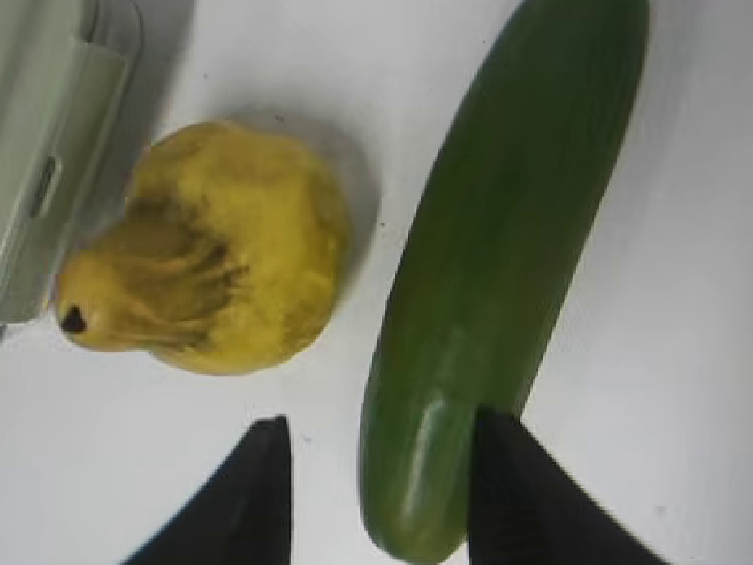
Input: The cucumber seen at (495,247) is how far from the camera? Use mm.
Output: 210
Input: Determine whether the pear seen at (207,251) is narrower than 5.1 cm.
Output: No
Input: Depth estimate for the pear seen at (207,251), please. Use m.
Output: 0.199
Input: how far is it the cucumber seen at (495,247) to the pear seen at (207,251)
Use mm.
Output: 75
